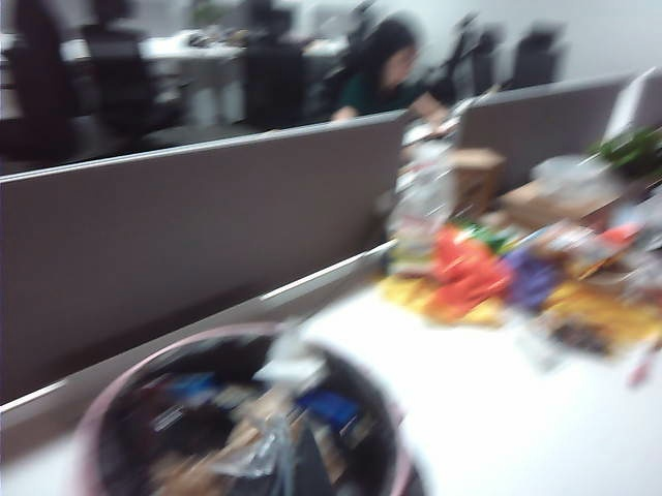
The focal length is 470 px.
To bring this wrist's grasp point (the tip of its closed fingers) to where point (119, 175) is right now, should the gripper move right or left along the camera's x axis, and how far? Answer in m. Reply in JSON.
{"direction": "left", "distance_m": 0.293}

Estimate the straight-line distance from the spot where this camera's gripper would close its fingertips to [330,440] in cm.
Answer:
32.7

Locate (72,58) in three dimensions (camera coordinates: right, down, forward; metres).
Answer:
(-1.449, -1.038, 2.560)

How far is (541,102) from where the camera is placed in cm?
132.6

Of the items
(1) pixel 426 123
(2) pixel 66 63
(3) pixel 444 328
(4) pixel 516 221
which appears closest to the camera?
(3) pixel 444 328

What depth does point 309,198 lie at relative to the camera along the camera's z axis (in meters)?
0.908

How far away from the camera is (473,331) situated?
906 mm

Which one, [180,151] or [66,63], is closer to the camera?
[180,151]

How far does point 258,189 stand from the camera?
32.09 inches

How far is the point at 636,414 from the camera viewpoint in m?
0.742

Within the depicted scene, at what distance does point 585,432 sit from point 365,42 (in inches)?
65.56

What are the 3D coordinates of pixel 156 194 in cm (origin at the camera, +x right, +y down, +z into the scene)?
(-27.0, -8.0, 69.5)

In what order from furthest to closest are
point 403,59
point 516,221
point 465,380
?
point 403,59
point 516,221
point 465,380

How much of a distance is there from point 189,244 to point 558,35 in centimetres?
410.4

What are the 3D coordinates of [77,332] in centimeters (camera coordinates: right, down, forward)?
(-39.0, 12.4, 70.2)

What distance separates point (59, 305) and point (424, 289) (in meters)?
0.644

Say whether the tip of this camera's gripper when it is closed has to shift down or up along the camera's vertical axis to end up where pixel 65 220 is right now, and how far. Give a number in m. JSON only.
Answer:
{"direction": "up", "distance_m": 0.076}

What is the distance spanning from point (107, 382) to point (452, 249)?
66.4 cm

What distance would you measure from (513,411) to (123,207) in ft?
2.166

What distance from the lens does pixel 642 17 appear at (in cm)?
345.8

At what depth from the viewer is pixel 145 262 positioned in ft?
2.390

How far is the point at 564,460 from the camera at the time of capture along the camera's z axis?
663 mm

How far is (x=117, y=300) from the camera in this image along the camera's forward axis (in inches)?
28.49

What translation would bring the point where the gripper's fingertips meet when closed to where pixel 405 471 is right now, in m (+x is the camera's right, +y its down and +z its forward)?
(0.058, 0.125, 0.250)

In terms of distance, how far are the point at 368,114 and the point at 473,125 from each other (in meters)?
0.954

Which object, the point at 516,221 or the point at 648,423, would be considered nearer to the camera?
the point at 648,423

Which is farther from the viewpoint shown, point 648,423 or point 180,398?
point 648,423
